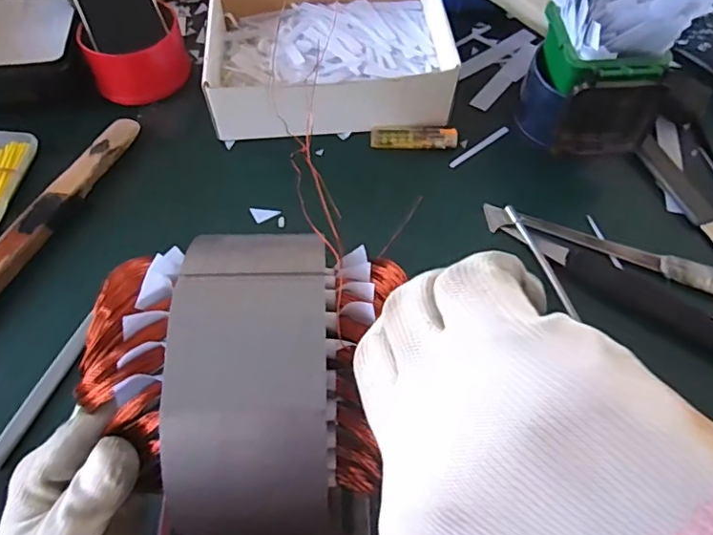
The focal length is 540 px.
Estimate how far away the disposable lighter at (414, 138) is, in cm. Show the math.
Endpoints: (370, 138), (458, 138)
Real size ≈ 8.9 cm
Size in the image = 458 − 370 = 88 px
Depth = focal length × real size ÷ size in the image = 540 × 8.9 ÷ 88 = 54.6 cm
